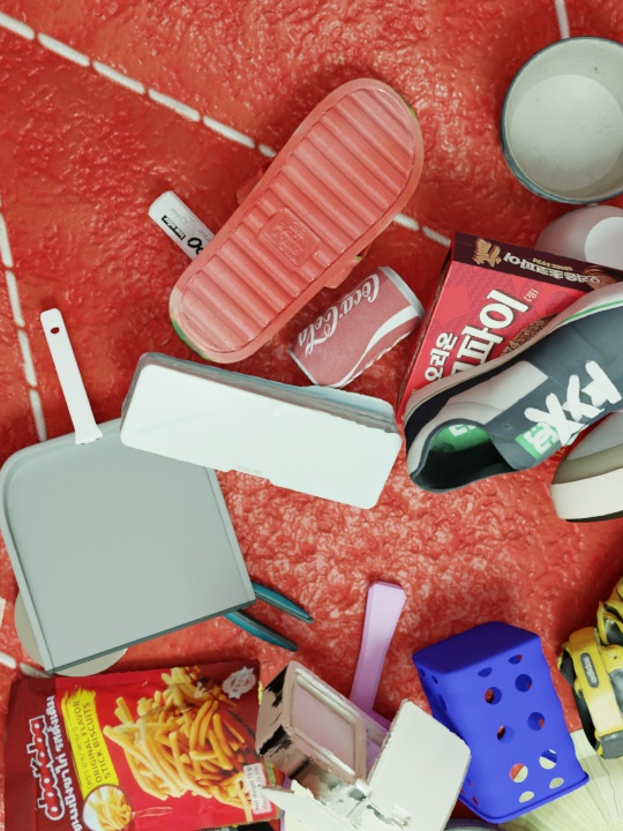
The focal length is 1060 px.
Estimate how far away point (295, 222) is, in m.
0.751
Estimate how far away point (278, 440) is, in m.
0.725
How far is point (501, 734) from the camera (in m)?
0.746
